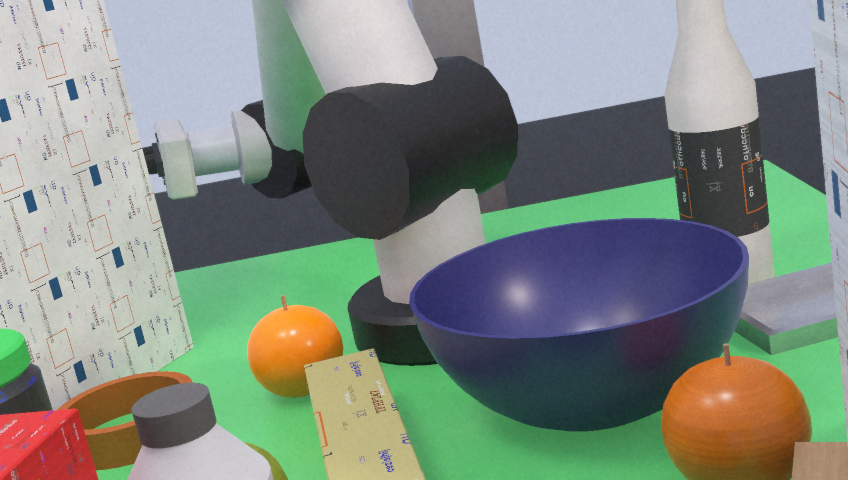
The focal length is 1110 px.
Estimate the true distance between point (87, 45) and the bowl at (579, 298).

Somewhere around 0.380 m.

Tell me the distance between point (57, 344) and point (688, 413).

Roughly 0.436 m in a straight line.

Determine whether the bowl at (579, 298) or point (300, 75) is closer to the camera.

The bowl at (579, 298) is nearer.

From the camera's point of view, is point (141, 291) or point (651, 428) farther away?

That's point (141, 291).

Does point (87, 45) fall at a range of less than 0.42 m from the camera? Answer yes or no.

no

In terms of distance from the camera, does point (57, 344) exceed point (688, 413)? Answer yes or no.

yes

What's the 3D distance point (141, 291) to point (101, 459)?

Straight line: 0.167 m.

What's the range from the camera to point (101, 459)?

It's 0.678 m away.

